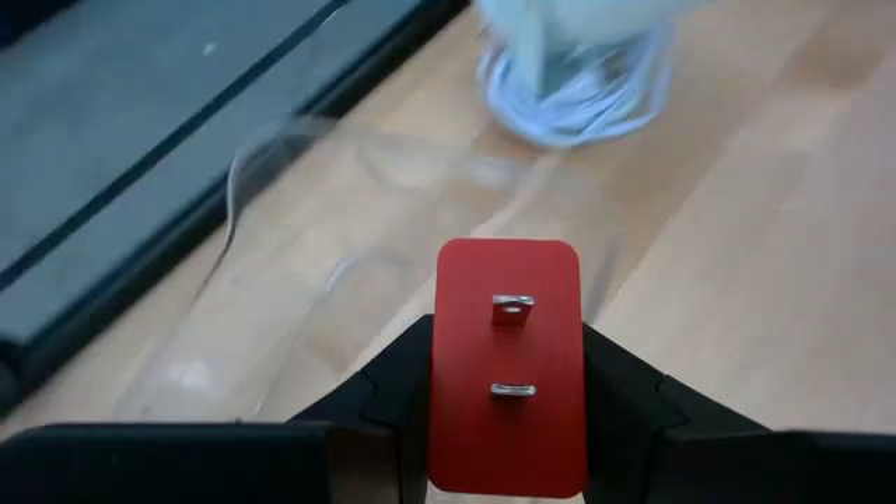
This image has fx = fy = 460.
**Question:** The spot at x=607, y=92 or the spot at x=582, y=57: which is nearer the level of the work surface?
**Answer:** spot at x=607, y=92

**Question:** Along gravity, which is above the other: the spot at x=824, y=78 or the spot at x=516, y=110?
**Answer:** spot at x=516, y=110

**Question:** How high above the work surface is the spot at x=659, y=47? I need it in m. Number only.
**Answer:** 0.021

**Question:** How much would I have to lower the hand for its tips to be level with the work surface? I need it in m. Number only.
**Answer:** 0.149

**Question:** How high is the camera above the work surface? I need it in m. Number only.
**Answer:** 0.257

